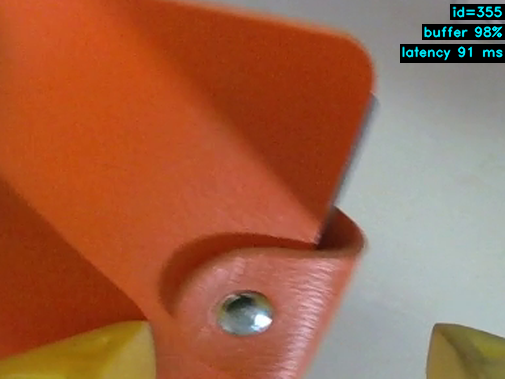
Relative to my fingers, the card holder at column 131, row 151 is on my left.
